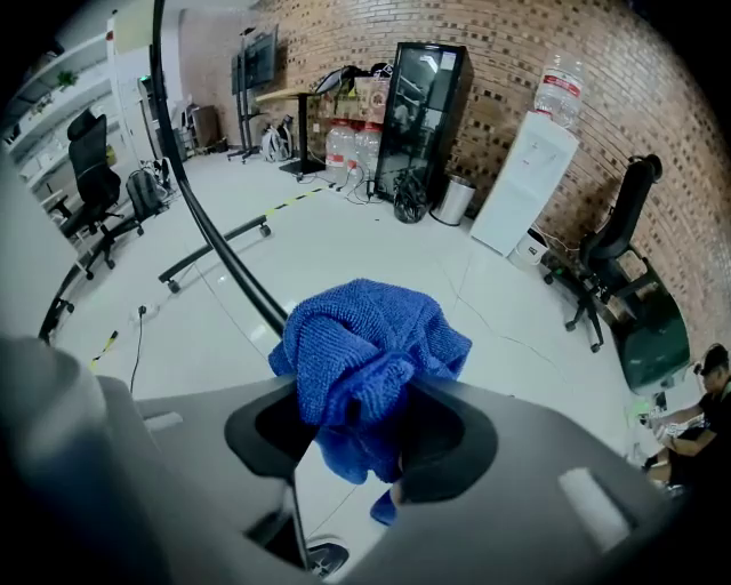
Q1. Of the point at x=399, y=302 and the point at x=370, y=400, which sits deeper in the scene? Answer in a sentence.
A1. Checking the point at x=399, y=302 against the point at x=370, y=400, the farther from the camera turns out to be the point at x=399, y=302.

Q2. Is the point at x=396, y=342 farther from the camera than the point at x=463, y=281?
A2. no

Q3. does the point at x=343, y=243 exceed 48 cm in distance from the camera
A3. yes

